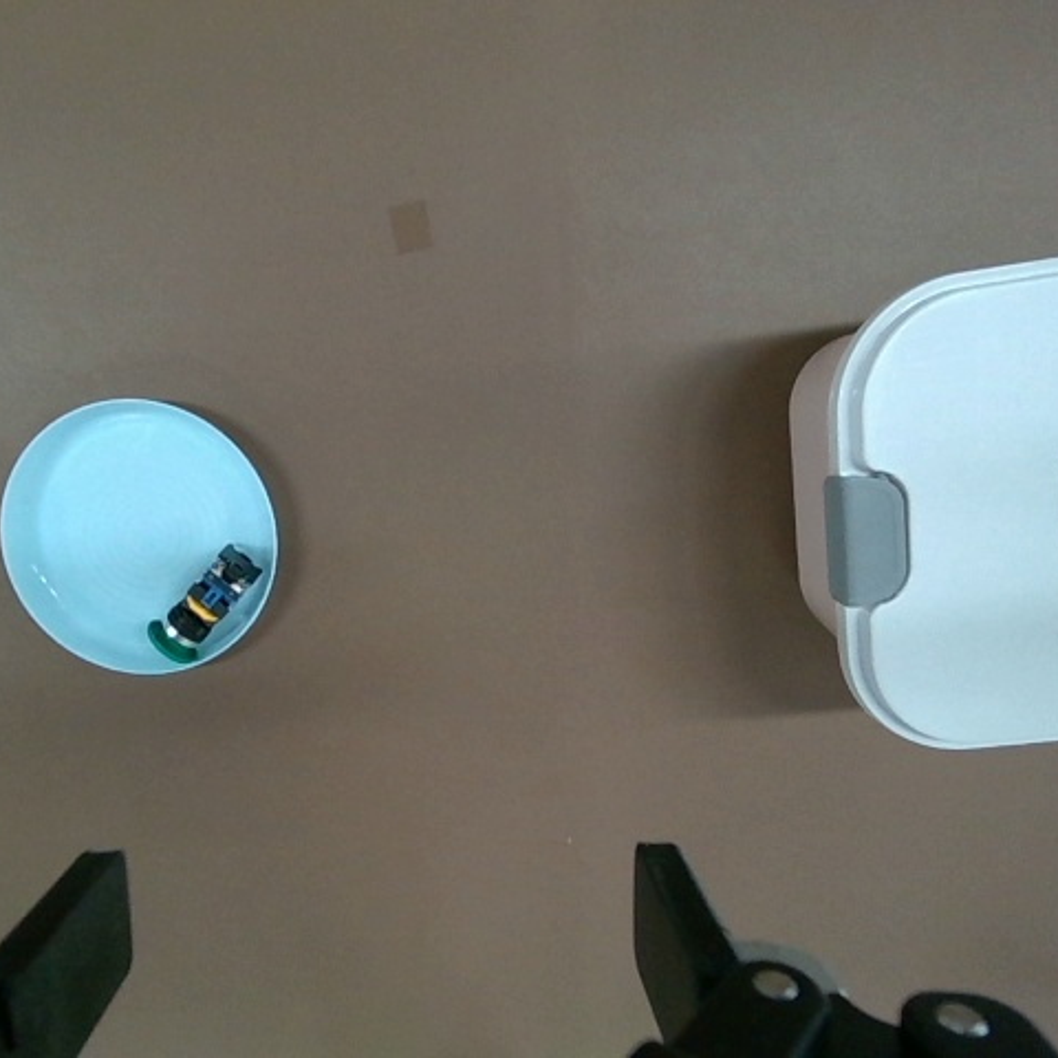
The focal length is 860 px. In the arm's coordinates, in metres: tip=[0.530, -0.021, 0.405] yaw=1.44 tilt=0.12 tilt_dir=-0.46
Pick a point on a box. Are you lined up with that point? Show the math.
Box: pixel (986, 552)
Going straight down, the gripper lands at: (449, 509)
Error right in the image ≈ 0.265 m
Error up in the image ≈ 0.001 m
Image right, in the arm's axes = (cos(yaw), sin(yaw)) = (cos(1.44), sin(1.44)) = (0.130, 0.991)
Image up, in the arm's axes = (-sin(yaw), cos(yaw)) = (-0.991, 0.130)
Move = error right * image right + error up * image up = 0.265 * (0.130, 0.991) + 0.001 * (-0.991, 0.130) = (0.033, 0.263) m
New position = tip + move = (0.530, -0.021) + (0.033, 0.263) = (0.563, 0.242) m
Distance to move = sqrt(0.033^2 + 0.263^2) = 0.265 m
Lined up (within 0.02 m)? 0.265 >= 0.02, so no
